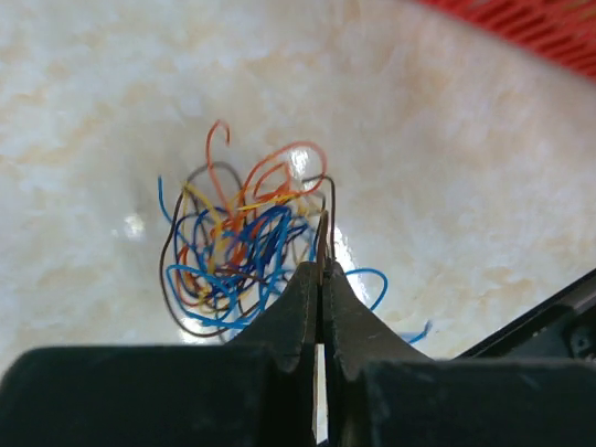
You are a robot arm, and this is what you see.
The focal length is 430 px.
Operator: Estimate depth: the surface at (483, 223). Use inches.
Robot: About 13.4 inches.
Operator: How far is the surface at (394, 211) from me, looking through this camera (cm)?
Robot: Somewhere near 31.6 centimeters.
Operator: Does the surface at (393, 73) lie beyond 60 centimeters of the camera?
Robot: No
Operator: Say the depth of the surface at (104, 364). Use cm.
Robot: Close to 3.4 centimeters.
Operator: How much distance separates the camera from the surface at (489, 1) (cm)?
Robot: It's roughly 28.0 centimeters from the lens.
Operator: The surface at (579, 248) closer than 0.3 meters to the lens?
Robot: No
